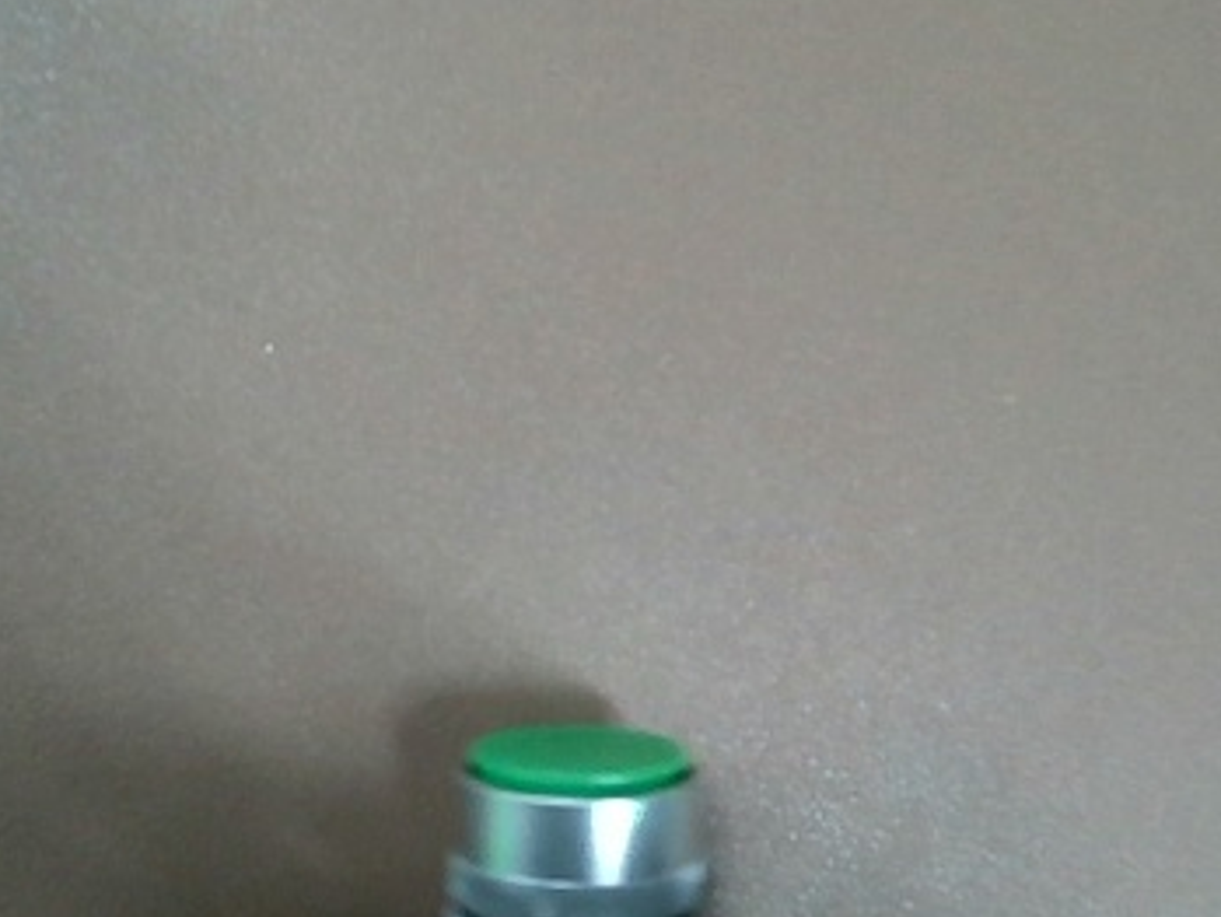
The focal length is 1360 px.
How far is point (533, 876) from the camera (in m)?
0.132
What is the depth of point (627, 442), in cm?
15.6
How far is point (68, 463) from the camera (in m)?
0.143
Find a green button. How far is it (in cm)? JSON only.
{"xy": [589, 761], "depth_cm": 13.7}
